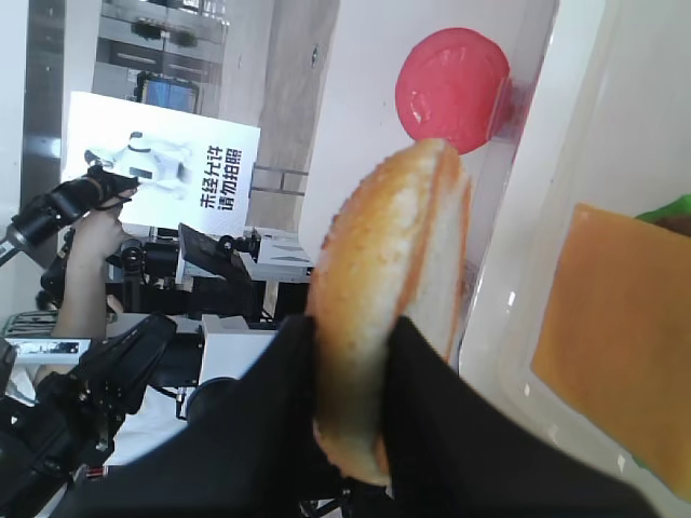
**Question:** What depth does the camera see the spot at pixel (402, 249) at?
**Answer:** In camera coordinates, the spot at pixel (402, 249) has a depth of 11.0 cm.

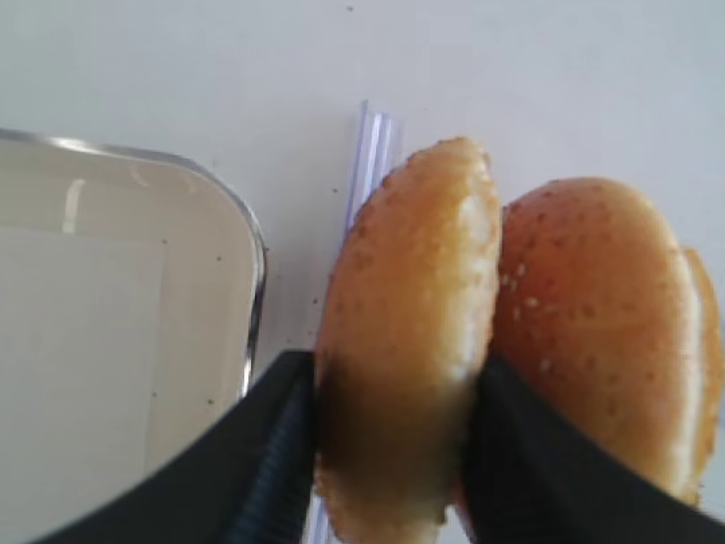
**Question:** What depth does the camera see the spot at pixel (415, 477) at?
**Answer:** In camera coordinates, the spot at pixel (415, 477) has a depth of 10.9 cm.

